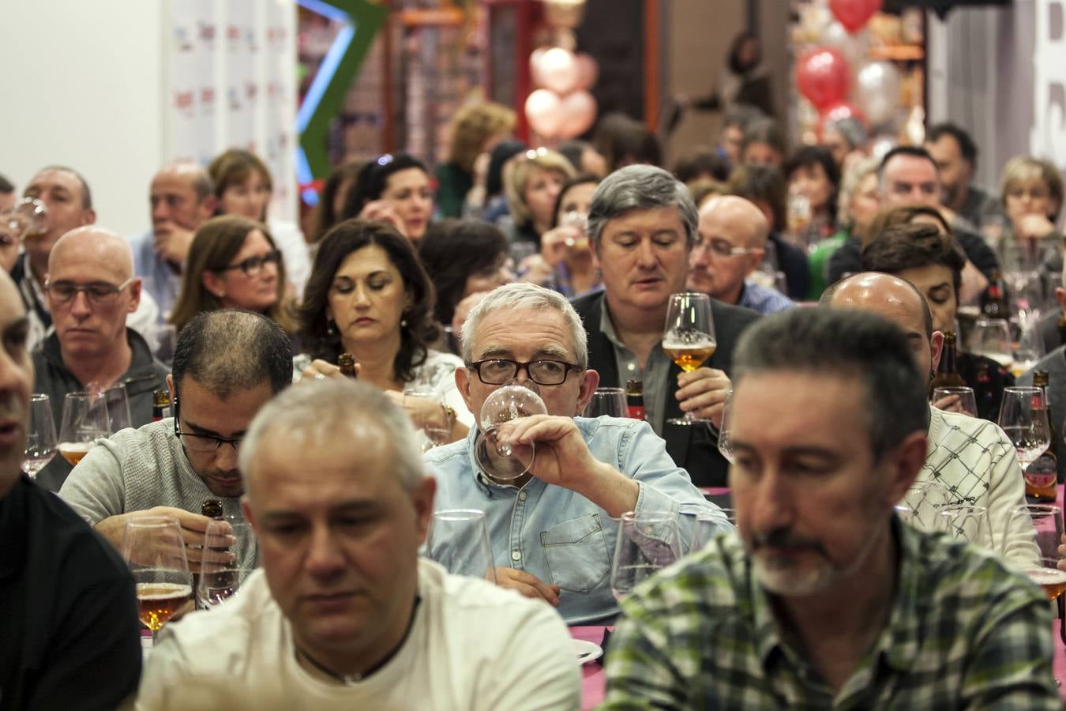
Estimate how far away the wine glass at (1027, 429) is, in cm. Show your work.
Edges: (1013, 386), (1022, 473)
Actual size ≈ 24.1 cm
Apparent size = √((1022 − 1013)² + (473 − 386)²) = 87 px
Focal length ≈ 1540 px
Depth = focal length × actual size ÷ apparent size = 1540 × 24.1 ÷ 87 = 426.6 cm
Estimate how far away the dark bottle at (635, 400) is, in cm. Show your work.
Edges: (633, 379), (636, 419)
Actual size ≈ 10.9 cm
Apparent size = √((636 − 633)² + (419 − 379)²) = 40 px
Depth = focal length × actual size ÷ apparent size = 1540 × 10.9 ÷ 40 = 419.6 cm
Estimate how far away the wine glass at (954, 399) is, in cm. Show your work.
Edges: (932, 394), (976, 404)
Actual size ≈ 12.5 cm
Apparent size = √((976 − 932)² + (404 − 394)²) = 45 px
Depth = focal length × actual size ÷ apparent size = 1540 × 12.5 ÷ 45 = 427.8 cm
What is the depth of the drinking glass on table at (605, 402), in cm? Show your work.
Edges: (582, 414), (627, 414)
Actual size ≈ 11.6 cm
Apparent size = 627 − 582 = 45 px
Depth = focal length × actual size ÷ apparent size = 1540 × 11.6 ÷ 45 = 397.0 cm
